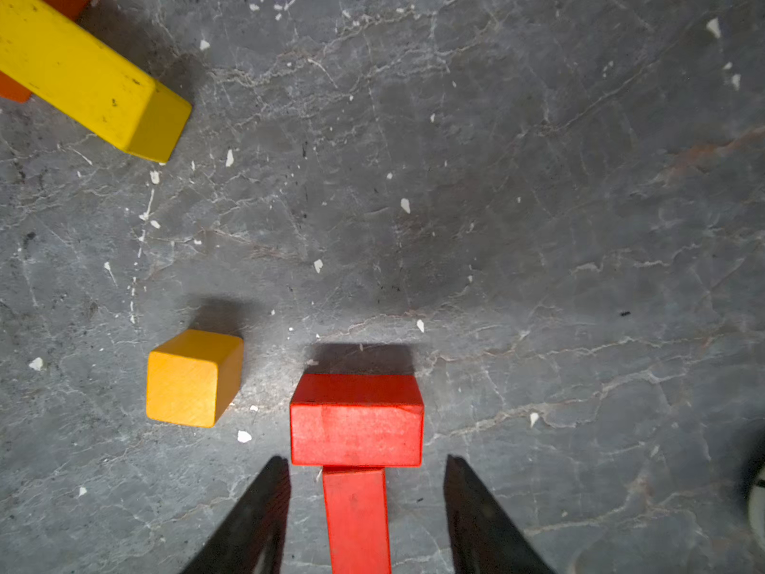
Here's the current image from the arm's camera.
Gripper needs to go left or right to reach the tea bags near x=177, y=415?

Not in view

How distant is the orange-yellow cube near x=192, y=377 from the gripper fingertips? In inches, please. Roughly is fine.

4

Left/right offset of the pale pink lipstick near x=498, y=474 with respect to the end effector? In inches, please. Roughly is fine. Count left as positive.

Not found

